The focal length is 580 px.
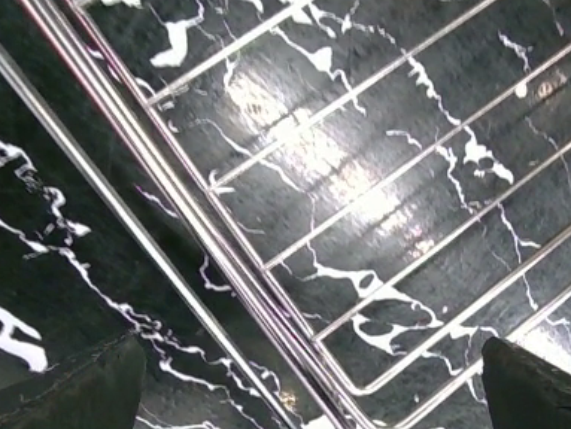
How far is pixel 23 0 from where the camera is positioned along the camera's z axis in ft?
0.602

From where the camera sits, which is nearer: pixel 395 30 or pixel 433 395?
pixel 395 30

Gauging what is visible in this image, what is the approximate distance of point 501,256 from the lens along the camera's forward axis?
9.28 inches

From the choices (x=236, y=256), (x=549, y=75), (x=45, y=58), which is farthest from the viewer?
(x=549, y=75)

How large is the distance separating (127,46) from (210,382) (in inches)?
4.63

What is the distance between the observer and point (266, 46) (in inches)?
7.98

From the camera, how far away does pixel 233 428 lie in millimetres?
215

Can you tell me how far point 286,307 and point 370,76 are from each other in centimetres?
8.9

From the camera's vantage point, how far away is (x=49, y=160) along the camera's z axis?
0.190 metres

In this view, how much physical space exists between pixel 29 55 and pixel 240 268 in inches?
3.69

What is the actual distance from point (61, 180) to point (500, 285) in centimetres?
16.9

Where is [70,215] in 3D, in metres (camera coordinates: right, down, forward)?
(-0.069, 0.001, 0.193)

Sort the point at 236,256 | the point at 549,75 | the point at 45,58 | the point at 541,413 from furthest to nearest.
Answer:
the point at 549,75 > the point at 236,256 > the point at 45,58 > the point at 541,413

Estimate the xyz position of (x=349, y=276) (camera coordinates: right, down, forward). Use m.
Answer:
(0.024, 0.024, 0.220)

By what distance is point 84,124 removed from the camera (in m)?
0.191

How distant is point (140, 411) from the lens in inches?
8.09

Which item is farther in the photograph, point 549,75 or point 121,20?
point 549,75

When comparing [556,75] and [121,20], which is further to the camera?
[556,75]

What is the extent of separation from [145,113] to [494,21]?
0.438 feet

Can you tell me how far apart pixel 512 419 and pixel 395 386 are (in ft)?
0.365

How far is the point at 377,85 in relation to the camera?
0.214m

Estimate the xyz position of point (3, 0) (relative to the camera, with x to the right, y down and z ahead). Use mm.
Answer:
(-83, -62, 182)

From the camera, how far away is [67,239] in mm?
194
